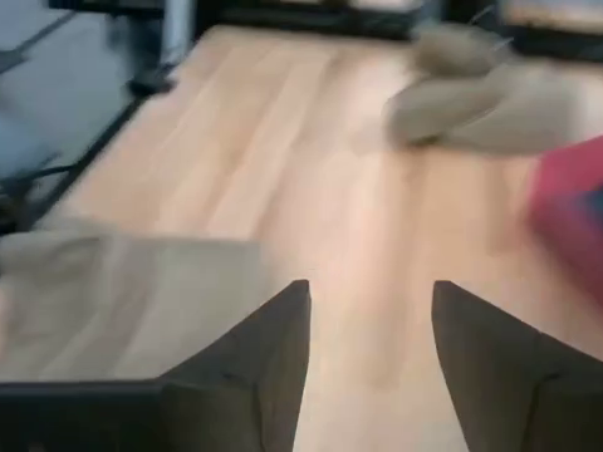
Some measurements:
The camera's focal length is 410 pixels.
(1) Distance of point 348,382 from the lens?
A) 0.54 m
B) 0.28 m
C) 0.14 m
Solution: B
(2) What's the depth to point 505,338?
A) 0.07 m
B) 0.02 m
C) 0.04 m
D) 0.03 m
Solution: A
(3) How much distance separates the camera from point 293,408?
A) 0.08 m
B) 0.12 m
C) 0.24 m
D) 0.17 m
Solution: A
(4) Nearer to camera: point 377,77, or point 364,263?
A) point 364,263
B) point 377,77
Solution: A
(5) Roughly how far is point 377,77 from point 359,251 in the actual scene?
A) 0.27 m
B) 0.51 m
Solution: A
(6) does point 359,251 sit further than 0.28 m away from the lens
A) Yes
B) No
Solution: A
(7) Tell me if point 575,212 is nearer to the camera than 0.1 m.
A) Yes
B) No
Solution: B
